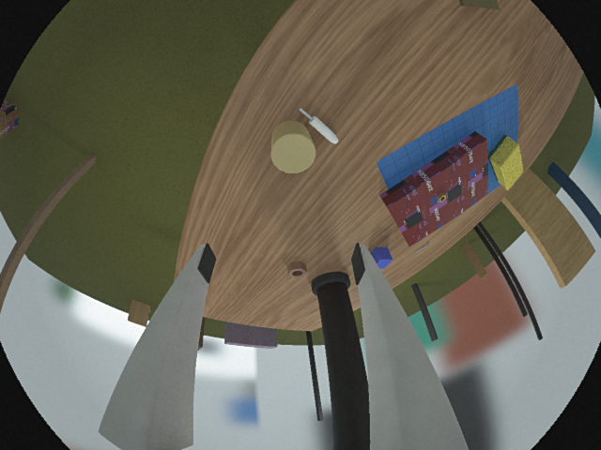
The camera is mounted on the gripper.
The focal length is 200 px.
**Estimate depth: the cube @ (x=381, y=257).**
352 mm.

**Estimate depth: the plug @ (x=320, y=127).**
190 mm.

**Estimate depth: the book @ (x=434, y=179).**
229 mm.

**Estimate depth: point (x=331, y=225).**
313 mm.

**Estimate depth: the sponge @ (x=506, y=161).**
194 mm.

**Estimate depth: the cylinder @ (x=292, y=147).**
168 mm.

